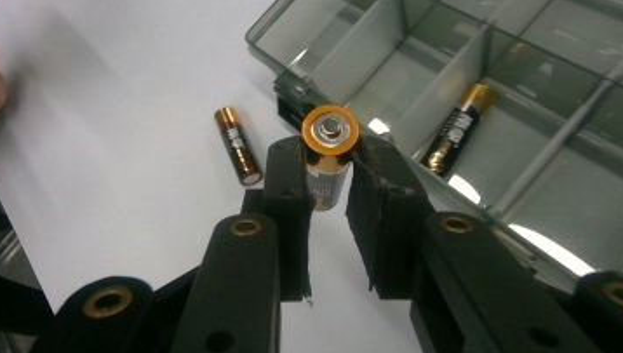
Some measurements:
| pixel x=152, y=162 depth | 0.247 m |
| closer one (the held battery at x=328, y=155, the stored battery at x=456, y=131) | the held battery |
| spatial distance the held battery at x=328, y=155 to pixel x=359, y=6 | 0.157 m |
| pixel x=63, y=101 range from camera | 0.301 m |
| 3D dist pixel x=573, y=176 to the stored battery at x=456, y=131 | 0.051 m |
